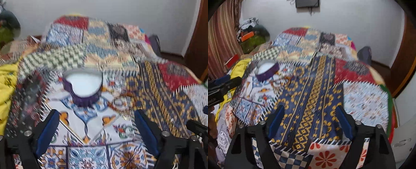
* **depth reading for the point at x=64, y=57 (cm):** 32.7
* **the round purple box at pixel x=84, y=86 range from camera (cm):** 25.4
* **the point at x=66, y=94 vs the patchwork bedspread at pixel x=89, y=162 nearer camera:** patchwork bedspread at pixel x=89, y=162
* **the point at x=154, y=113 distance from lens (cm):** 23.4
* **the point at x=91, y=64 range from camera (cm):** 33.3
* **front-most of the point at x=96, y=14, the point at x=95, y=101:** point at x=95, y=101
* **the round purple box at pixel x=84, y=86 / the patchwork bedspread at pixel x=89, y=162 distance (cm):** 16.4
